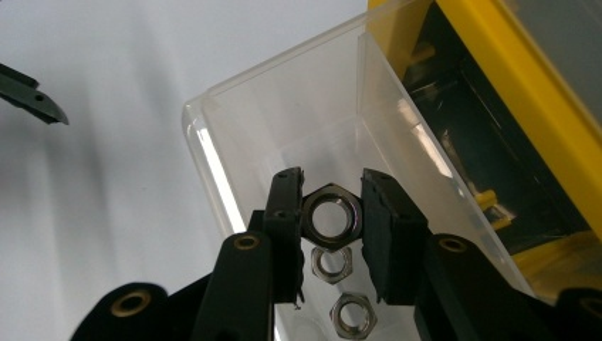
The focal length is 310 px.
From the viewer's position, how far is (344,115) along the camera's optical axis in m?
0.180

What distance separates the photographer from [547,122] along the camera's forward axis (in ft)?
0.264

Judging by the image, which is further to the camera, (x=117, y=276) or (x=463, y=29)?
(x=117, y=276)

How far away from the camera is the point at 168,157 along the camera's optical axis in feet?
0.734

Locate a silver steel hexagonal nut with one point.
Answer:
(331, 215)

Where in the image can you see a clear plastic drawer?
(284,128)

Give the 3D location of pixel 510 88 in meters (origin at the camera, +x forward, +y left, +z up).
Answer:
(0.088, -0.060, 0.024)

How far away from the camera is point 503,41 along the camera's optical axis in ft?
0.285

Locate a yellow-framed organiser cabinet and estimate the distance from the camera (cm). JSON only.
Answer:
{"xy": [511, 91], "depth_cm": 8.8}

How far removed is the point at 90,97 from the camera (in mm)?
245

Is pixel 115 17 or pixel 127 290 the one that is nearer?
pixel 127 290

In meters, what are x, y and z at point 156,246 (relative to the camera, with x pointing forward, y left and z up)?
(0.207, 0.096, -0.051)

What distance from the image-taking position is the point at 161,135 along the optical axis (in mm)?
229

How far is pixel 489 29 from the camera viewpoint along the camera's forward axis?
0.291ft

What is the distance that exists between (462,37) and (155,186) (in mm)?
203

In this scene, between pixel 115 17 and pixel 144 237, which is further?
pixel 115 17

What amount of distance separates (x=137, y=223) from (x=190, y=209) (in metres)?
0.040

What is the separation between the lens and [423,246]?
74 millimetres

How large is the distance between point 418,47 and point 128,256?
21.9 cm

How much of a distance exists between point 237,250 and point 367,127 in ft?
0.531
